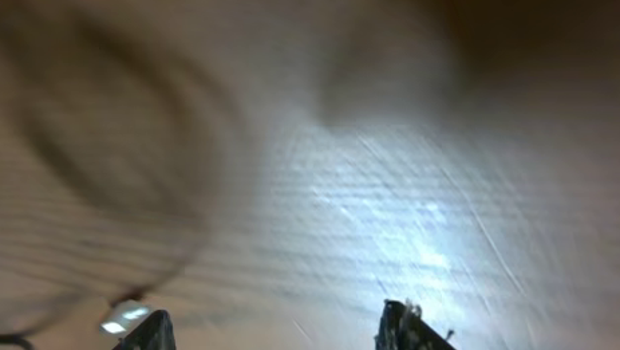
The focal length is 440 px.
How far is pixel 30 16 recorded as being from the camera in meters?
0.150

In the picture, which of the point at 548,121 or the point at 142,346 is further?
the point at 548,121

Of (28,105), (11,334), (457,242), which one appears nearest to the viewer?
(457,242)

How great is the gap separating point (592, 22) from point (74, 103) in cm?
16.3

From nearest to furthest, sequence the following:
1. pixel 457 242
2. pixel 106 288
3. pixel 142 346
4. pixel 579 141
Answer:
pixel 142 346 < pixel 579 141 < pixel 457 242 < pixel 106 288

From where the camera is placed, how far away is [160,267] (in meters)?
0.181

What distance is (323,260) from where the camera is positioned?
15.4 centimetres

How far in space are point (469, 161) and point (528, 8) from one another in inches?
1.57

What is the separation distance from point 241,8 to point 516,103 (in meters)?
0.079

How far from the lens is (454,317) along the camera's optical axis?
0.483 feet

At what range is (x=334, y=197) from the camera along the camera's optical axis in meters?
0.143

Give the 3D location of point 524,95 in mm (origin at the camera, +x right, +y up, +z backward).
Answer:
(54, 20, -116)

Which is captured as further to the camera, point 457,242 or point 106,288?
point 106,288

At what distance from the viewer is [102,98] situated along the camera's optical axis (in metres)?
0.154

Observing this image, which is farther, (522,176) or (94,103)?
(94,103)

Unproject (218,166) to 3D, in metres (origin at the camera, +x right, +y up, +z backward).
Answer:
(-0.032, 0.003, -0.151)

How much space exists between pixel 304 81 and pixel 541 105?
6.2 centimetres

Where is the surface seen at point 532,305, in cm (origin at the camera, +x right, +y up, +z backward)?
(6.7, -4.0, -13.7)

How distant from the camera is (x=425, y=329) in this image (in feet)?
0.267

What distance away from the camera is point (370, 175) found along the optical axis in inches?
5.36

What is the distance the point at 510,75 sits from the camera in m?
0.115

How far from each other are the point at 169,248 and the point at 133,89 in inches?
2.61
